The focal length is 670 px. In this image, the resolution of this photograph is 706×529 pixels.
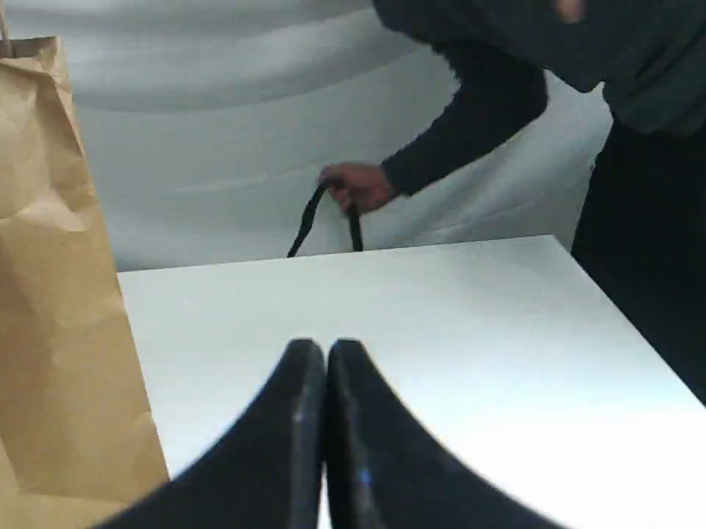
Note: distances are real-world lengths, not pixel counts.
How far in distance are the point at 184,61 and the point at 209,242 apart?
0.341 metres

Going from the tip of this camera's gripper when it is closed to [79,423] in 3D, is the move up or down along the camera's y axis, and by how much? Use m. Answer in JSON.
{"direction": "down", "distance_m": 0.054}

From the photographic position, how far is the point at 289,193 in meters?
1.205

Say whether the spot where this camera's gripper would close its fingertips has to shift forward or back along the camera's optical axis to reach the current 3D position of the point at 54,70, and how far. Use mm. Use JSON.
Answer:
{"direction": "forward", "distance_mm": 165}

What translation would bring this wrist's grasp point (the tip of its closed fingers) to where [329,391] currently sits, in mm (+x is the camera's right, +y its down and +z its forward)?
(2, -4, -24)

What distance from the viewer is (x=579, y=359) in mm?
509

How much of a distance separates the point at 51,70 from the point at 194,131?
836 mm

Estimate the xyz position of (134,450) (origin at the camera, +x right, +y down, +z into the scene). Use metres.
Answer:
(-0.114, 0.096, 0.351)

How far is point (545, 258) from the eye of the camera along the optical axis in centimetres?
66.4

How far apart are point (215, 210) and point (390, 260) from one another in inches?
23.25

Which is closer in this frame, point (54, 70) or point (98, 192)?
point (54, 70)

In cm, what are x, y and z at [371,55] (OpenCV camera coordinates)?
(3.1, -34.3, 108.4)

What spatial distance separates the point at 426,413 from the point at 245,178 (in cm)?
78.6

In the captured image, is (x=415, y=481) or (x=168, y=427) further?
(x=168, y=427)

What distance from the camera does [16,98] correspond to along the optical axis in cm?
28.1

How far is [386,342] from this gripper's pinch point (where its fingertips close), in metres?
0.427

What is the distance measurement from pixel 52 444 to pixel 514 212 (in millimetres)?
1103

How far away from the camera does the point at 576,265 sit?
648 mm

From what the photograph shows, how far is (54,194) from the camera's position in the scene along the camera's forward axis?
0.962 ft

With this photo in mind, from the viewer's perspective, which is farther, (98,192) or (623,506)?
(98,192)

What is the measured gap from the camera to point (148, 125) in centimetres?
107.7

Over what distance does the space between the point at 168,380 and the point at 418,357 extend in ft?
0.637

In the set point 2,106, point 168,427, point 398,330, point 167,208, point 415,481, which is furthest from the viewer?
point 167,208

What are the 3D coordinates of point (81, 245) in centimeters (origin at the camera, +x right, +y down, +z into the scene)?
(-12.4, -0.9, 30.2)

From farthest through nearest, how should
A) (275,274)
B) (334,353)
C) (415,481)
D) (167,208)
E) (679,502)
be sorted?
(167,208) > (275,274) > (679,502) > (334,353) > (415,481)

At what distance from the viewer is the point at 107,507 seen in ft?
1.152

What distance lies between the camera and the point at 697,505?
383mm
